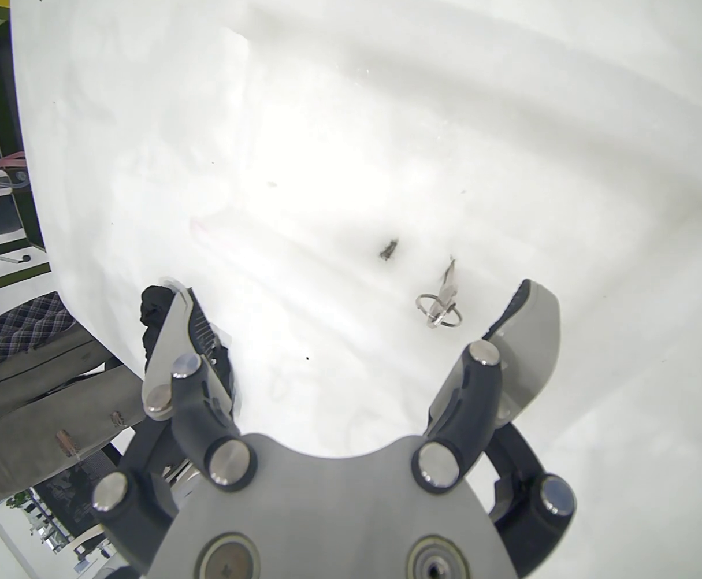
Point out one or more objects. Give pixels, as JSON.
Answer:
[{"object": "key", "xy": [445, 300]}]

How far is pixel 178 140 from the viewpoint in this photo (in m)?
0.221

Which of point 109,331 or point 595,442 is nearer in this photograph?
point 595,442

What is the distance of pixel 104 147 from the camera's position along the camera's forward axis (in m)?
0.267

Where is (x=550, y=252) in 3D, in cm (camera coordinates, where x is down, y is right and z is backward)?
(-1.9, 10.2, -14.0)

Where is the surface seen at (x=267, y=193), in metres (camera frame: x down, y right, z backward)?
(-0.074, -0.067, -0.206)

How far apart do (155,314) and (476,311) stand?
345 millimetres

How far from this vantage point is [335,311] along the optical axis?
0.744ft

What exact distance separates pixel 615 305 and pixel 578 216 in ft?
0.167

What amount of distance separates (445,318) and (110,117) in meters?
0.361

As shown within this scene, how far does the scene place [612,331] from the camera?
0.141 metres

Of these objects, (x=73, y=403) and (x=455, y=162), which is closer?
(x=455, y=162)

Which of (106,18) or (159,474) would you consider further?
(106,18)

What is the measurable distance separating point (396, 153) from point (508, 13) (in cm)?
8.0

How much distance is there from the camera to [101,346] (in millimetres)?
726

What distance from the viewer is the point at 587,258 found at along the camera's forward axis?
13.4cm

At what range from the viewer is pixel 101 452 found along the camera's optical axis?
1105 mm

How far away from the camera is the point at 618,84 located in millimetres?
105
